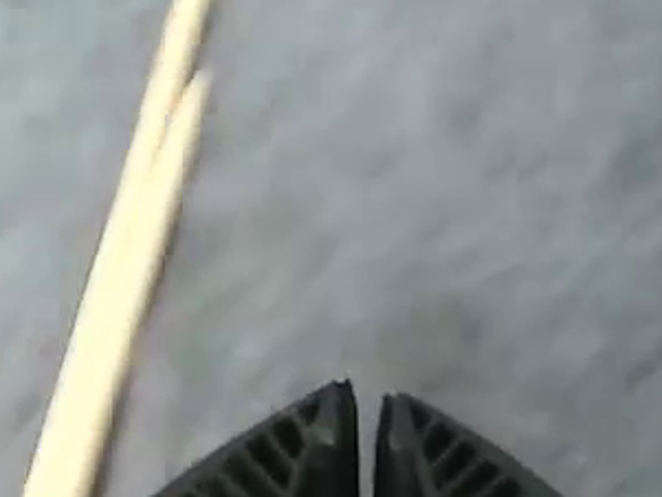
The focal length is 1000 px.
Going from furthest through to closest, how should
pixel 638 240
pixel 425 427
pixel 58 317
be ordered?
pixel 58 317
pixel 638 240
pixel 425 427

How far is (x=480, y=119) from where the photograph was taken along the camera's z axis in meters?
0.171

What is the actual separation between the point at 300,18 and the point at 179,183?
38 millimetres

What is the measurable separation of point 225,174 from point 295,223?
1.7cm

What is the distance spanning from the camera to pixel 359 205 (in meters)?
0.172

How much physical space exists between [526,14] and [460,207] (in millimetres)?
38

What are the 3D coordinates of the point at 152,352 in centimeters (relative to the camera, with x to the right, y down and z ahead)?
(-3.1, 1.8, 17.5)

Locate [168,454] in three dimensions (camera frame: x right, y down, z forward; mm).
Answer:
(-27, 34, 168)

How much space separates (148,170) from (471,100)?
0.197ft

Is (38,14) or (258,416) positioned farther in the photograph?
(38,14)

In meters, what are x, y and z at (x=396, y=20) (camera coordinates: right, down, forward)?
(0.012, -0.042, 0.182)

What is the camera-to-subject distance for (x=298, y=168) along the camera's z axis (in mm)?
178

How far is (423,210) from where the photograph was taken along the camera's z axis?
169 millimetres

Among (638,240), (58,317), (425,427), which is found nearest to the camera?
(425,427)

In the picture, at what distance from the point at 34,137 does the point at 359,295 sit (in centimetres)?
7.4

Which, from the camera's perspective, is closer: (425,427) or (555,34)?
(425,427)

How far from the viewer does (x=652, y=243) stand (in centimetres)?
15.6

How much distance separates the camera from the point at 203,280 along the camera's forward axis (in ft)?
0.579

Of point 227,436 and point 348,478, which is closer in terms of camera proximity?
point 348,478

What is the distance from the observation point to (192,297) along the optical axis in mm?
176

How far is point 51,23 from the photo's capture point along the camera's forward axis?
204 mm

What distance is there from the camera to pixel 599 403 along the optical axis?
0.493ft

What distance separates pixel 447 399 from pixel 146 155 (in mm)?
72
